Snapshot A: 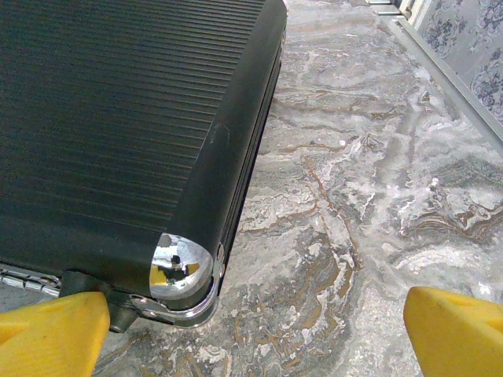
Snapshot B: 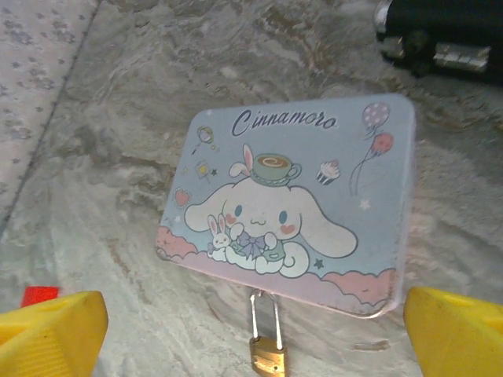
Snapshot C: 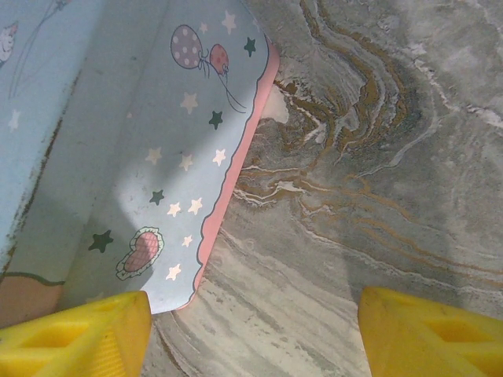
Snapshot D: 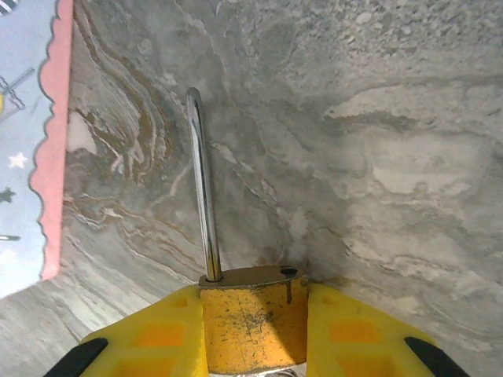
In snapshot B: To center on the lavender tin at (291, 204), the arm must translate right.
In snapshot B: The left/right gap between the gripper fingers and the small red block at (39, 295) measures 27.6 cm to the left.
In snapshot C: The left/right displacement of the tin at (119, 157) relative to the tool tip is 3.6 cm to the left.
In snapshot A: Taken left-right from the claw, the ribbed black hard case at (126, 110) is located 5.3 cm to the left.
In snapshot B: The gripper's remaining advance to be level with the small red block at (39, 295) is 22.9 cm.
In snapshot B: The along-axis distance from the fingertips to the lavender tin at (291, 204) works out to 10.1 cm.
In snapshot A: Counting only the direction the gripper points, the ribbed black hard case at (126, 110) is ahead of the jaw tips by 5.8 cm.
